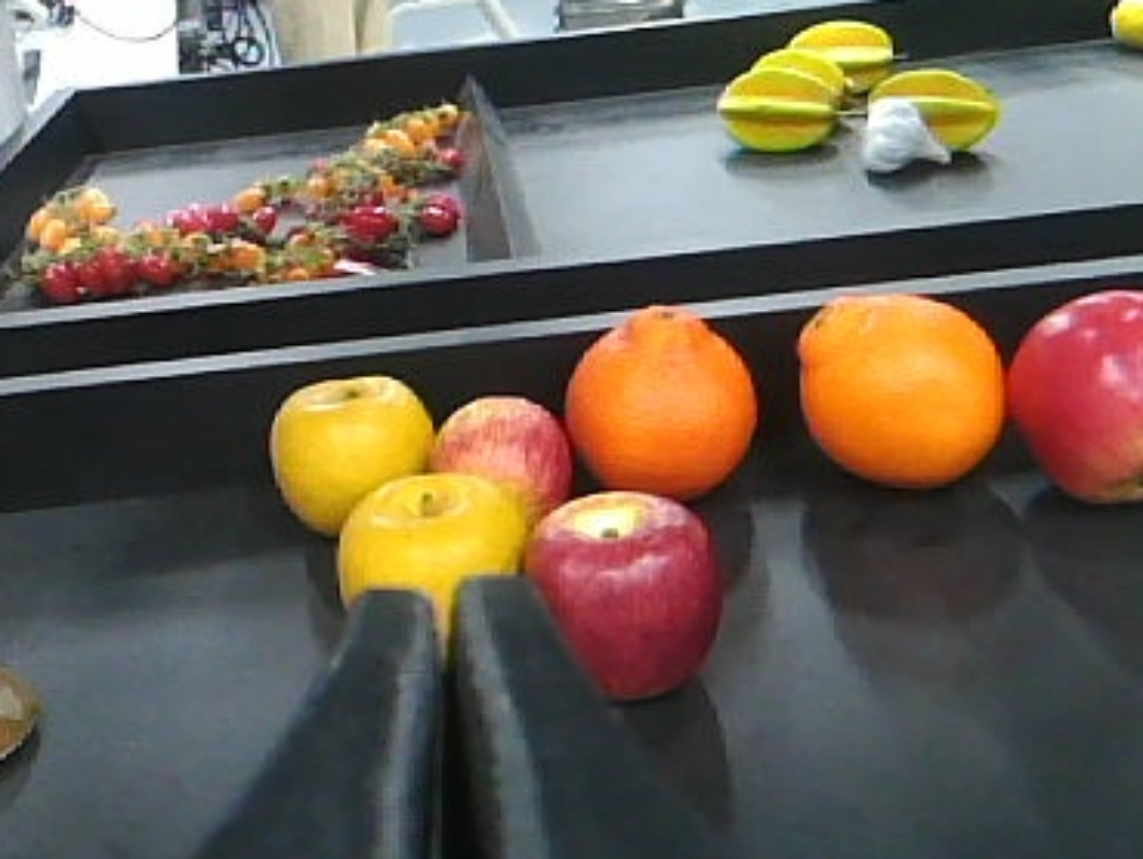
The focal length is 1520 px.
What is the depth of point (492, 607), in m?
0.111
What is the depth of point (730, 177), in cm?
128.5
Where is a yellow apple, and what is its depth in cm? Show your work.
Pixel: (347, 437)
Opposite edges: (279, 488), (410, 390)
Apparent size = √((410 − 279)² + (488 − 390)²) = 164 px
Real size ≈ 8.1 cm
Distance from the camera = focal length × real size / apparent size = 1520 × 8.1 / 164 = 75.1 cm
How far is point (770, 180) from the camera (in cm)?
126.3
